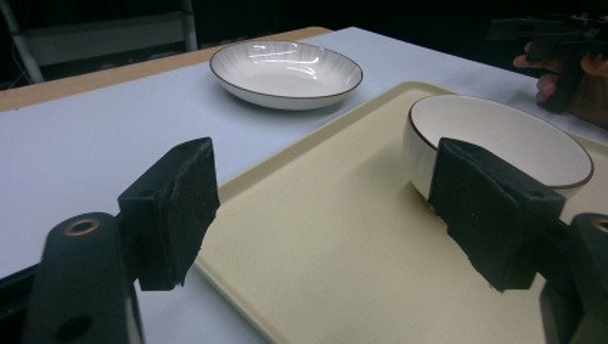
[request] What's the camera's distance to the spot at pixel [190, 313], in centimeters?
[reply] The camera is 16.1 cm from the spot at pixel [190, 313].
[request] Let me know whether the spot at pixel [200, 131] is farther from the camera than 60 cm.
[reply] no
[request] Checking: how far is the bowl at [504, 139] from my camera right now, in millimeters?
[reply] It's about 248 mm away.
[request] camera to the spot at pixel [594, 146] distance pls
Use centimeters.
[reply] Roughly 33.2 cm from the viewpoint.
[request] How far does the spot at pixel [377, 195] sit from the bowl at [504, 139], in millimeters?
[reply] That's roughly 111 mm.
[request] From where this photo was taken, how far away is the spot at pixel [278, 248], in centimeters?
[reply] Estimated at 19.7 cm.
